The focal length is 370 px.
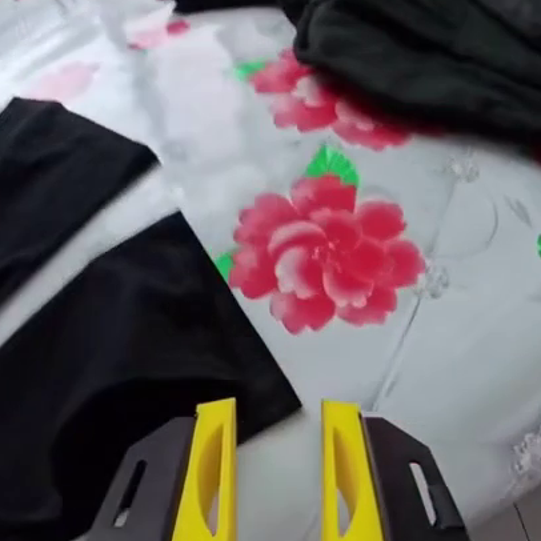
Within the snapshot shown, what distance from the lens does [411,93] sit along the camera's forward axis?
334mm

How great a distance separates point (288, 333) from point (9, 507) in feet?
0.837

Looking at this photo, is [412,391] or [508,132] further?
[508,132]

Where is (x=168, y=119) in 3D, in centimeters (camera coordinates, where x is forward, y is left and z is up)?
(38.0, 10.0, 16.2)

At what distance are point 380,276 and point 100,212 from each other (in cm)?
24.4

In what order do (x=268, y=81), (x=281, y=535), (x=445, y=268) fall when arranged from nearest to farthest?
(x=281, y=535)
(x=445, y=268)
(x=268, y=81)

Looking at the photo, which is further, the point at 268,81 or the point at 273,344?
the point at 268,81

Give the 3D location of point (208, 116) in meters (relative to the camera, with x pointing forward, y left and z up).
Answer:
(0.375, 0.059, 0.158)

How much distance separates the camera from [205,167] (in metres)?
0.338

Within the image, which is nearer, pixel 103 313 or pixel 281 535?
pixel 281 535

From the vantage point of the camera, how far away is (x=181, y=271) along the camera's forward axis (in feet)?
0.936

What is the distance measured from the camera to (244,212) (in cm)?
30.8

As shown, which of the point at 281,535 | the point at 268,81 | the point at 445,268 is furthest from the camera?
the point at 268,81

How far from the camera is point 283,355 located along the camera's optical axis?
0.245 metres

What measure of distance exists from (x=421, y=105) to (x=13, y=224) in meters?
0.396

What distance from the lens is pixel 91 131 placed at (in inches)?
15.28

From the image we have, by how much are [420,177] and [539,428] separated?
0.714ft

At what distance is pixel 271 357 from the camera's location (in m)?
0.245

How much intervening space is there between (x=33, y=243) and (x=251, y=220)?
0.661ft

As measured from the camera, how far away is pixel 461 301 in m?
0.254

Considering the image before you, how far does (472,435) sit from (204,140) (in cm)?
33.1

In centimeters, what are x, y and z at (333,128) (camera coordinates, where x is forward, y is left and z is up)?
(34.9, -5.7, 13.4)

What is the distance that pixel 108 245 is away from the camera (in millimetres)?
307
